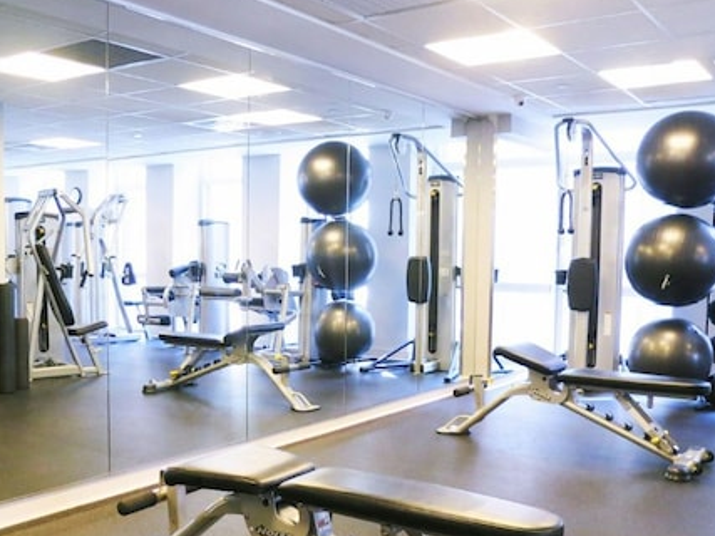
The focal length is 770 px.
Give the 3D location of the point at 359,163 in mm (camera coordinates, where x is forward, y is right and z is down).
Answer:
(6316, 7, -844)

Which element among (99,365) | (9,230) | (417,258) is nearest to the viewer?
(9,230)

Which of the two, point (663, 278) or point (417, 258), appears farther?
point (417, 258)

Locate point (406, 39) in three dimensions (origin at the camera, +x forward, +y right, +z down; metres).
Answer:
(4.56, 0.27, -1.31)

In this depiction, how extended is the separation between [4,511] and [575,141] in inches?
239

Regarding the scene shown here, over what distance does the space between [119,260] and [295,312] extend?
1802 mm

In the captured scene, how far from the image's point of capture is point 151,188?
5.17m

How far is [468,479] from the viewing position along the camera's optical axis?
389 cm

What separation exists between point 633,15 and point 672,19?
23cm

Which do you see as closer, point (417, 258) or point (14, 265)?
point (14, 265)

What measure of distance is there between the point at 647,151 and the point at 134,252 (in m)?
3.65

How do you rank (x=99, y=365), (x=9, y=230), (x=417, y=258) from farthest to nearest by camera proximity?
1. (x=417, y=258)
2. (x=99, y=365)
3. (x=9, y=230)

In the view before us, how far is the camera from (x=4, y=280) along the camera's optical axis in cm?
417

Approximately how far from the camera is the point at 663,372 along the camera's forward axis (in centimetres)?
556

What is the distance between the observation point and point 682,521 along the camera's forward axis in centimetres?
337

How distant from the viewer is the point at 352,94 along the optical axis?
575 centimetres

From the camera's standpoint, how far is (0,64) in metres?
4.22

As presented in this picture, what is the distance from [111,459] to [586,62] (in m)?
3.78

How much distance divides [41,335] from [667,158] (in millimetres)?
4317

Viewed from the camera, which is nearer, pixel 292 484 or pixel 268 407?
pixel 292 484

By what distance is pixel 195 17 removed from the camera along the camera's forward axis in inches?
154

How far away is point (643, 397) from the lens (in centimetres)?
644

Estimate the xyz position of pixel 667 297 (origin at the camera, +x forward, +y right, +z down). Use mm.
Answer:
(5603, 2167, 213)
